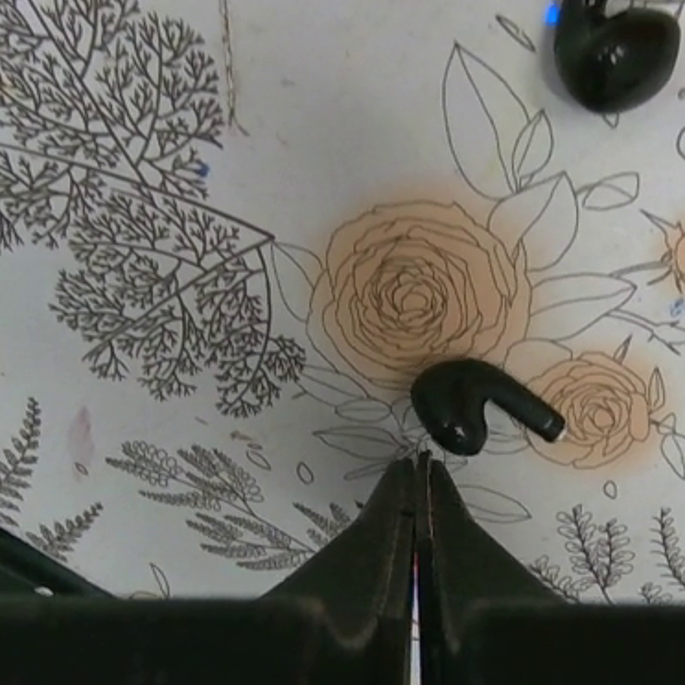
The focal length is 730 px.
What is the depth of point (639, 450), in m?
0.151
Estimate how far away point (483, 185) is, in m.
0.125
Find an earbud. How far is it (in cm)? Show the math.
Position in the image: (614, 61)
Endpoints: (557, 23), (676, 23)
Size in the image = 676 - 557 = 119 px
Real size: about 1.8 cm
Distance = focal length * real size / size in the image = 730 * 1.8 / 119 = 11.0 cm
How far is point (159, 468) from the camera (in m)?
0.156
